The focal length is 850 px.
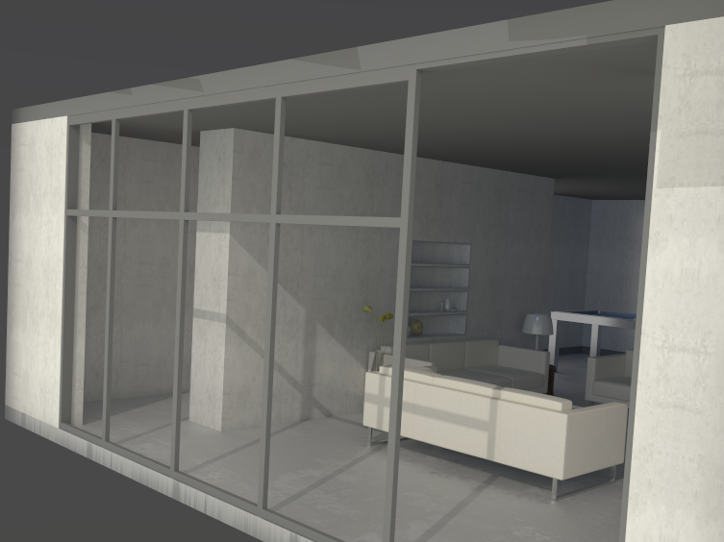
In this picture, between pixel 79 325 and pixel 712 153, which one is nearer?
pixel 712 153

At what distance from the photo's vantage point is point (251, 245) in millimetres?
7156

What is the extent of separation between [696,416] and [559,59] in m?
1.69

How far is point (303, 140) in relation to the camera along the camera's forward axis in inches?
294

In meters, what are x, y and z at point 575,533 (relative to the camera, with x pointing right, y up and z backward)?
(1.25, -1.54, -4.94)

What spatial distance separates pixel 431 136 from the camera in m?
6.86

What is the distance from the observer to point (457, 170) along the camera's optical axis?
894 centimetres

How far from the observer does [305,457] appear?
20.8 feet

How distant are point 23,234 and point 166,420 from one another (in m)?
2.02

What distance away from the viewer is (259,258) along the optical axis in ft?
23.7

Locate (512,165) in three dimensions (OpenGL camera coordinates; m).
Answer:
(1.56, 1.09, -8.87)

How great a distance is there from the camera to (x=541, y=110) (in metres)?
5.25

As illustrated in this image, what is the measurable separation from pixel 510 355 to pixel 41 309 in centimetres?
477

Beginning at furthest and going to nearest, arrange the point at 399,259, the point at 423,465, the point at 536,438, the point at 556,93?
the point at 423,465 → the point at 536,438 → the point at 556,93 → the point at 399,259

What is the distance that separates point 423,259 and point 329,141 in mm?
1976

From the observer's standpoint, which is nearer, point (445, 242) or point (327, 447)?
point (327, 447)

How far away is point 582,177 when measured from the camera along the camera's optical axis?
32.1 ft

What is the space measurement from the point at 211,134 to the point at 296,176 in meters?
0.81

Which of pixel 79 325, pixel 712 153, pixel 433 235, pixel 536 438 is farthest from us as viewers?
pixel 433 235

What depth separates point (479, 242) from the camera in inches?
365

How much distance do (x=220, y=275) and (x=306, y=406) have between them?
150cm

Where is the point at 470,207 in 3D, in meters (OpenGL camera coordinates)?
(1.16, 0.68, -9.13)

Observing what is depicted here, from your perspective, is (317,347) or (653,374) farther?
(317,347)
